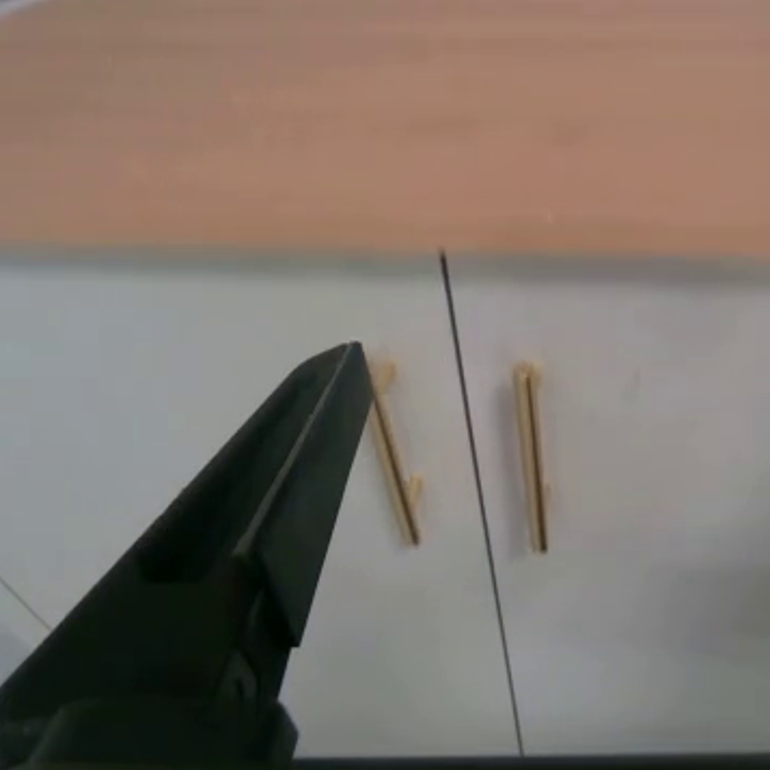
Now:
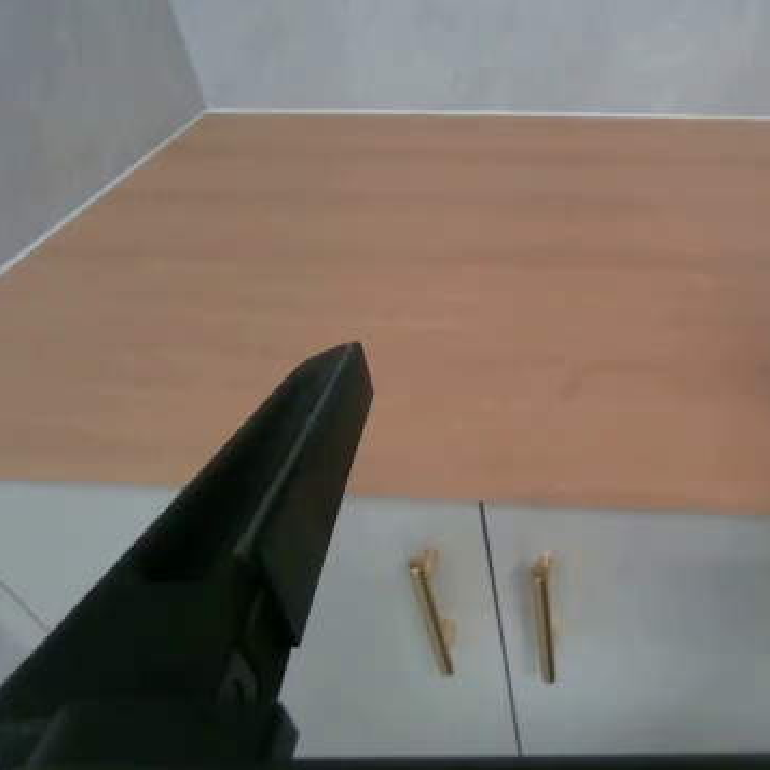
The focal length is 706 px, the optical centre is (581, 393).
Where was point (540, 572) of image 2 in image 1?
[525, 386]
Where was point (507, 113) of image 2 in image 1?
out of view
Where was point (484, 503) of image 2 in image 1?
[447, 259]
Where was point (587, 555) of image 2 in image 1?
[590, 355]
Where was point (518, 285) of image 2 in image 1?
[501, 71]
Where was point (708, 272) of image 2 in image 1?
[737, 58]
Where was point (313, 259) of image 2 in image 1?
[252, 59]
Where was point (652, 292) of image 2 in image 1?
[668, 72]
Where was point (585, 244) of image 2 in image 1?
[584, 42]
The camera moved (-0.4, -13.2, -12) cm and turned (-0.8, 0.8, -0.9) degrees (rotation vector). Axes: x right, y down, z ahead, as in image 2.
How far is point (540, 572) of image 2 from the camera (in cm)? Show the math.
Match in image 1: (525, 386)
Lens distortion: small
With the camera's turn undone = (525, 386) rotated by (0.8, -0.8, 0.9) degrees = (515, 375)
Disparity in y = 375 - 572 = -197 px
Pixels from centre = 375 - 393 = -18 px
Depth = (focal length × move down - pixels from centre × move ahead) / disparity = (706 × (-13.2) - (-18) × (-12)) / (-197) = (-9319.2 - 216) / (-197) = -9535.2 / (-197) = 48.4 cm
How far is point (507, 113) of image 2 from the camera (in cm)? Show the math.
Match in image 1: out of view, so can't triangulate
Depth ≈ 88.2 cm
